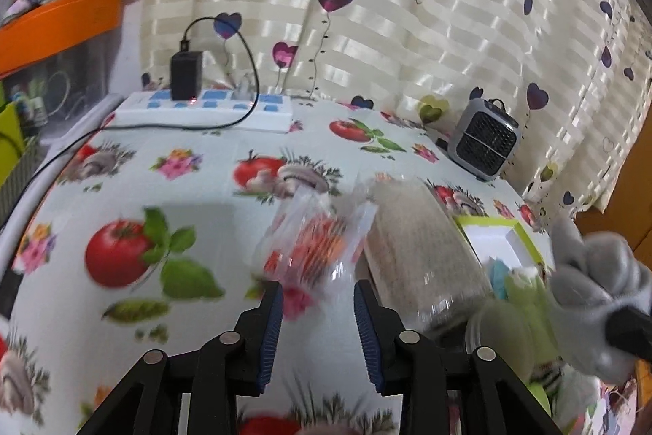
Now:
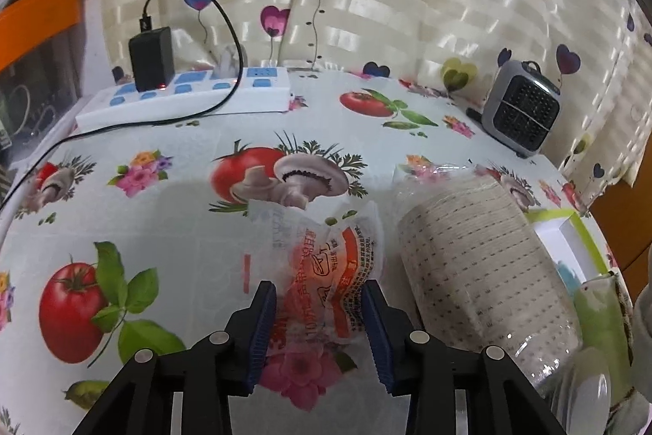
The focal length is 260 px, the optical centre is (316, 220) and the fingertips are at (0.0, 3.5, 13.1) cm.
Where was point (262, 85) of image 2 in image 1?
[271, 110]
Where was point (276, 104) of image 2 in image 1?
[280, 125]
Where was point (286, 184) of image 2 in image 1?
[286, 183]
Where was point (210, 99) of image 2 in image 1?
[231, 116]
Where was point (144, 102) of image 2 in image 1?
[176, 110]
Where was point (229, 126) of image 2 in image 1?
[244, 139]
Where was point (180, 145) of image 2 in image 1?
[208, 148]
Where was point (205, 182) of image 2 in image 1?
[228, 176]
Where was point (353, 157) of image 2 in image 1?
[334, 170]
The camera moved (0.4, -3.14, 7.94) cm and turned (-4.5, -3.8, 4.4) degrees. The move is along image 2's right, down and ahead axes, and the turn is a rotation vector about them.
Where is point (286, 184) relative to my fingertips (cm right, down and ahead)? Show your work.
Same point in image 1: (286, 183)
Lens distortion: small
Corrected for the turn = (286, 183) rotated by (4.5, 3.8, -4.4) degrees = (300, 164)
Parallax in y = 164 - 184 = -20 px
Pixels from centre = 164 - 220 = -56 px
Depth = (focal length * move down - pixels from centre * move ahead) / parallax = (260 * (-3.14) - (-56) * 7.94) / (-20) = (-816.4 - (-444.64)) / (-20) = -371.76 / (-20) = 18.6 cm
Right of the camera = (x - centre x) * depth / focal length = (286 - 316) * 18.6 / 260 = -2.1 cm
Down from the camera = (y - centre y) * depth / focal length = (184 - 220) * 18.6 / 260 = -2.6 cm
From the fingertips = (right, down, depth) - fingertips = (-2.1, -2.6, 18.6) - (0.0, 3.5, 13.1) = (-2.1, -6.1, 5.5) cm
Would the fingertips close on that exact spot? no
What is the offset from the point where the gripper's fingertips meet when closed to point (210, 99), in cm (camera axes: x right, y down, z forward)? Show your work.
Same point in image 1: (231, 116)
Lens distortion: too large to triangulate
Depth ~ 22.3 cm
Right of the camera ~ -10.5 cm
Down from the camera ~ -12.1 cm
From the fingertips = (right, down, depth) - fingertips = (-10.5, -12.1, 22.3) - (0.0, 3.5, 13.1) = (-10.5, -15.6, 9.2) cm
Would the fingertips close on that exact spot? no
